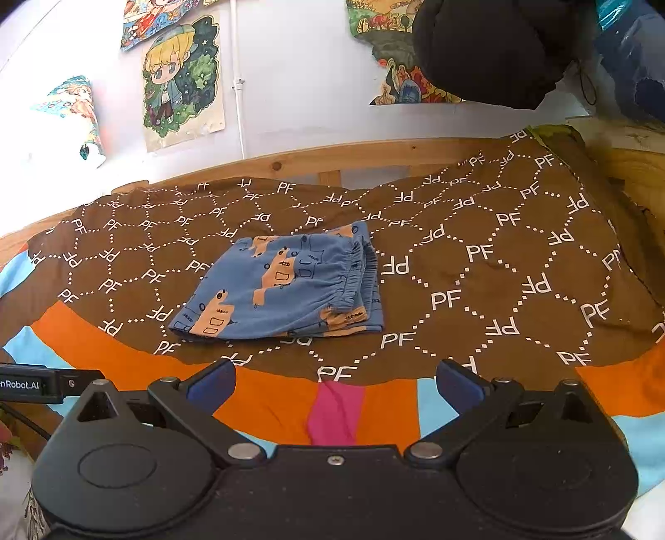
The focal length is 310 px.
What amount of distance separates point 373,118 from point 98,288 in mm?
616

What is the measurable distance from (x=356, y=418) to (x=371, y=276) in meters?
0.174

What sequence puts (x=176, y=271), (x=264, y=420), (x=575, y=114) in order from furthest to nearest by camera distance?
(x=575, y=114)
(x=176, y=271)
(x=264, y=420)

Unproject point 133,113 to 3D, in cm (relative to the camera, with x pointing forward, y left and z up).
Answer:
(64.1, 57.4, 49.8)

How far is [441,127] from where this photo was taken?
1.935 ft

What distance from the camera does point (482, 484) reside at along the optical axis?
0.043 meters

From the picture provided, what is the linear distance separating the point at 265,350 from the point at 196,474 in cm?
25.8

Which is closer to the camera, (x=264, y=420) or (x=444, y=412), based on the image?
(x=444, y=412)

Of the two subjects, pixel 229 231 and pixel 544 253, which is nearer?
pixel 544 253

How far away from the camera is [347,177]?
608 millimetres

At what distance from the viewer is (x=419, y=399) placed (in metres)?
0.197

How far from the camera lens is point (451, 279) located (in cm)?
31.7

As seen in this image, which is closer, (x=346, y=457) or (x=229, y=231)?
(x=346, y=457)

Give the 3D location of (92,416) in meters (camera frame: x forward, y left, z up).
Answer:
(0.062, 0.068, -0.036)

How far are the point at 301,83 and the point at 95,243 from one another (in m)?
0.540

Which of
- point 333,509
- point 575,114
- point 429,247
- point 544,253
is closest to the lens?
point 333,509

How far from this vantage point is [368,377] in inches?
9.42

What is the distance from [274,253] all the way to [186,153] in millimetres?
520

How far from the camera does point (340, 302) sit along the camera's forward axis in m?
0.301

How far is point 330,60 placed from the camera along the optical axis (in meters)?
0.562

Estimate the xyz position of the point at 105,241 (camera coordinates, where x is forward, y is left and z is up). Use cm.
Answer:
(41.4, 38.4, 7.9)

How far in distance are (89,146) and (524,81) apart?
1.004 meters

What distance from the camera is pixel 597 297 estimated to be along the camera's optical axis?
0.709ft
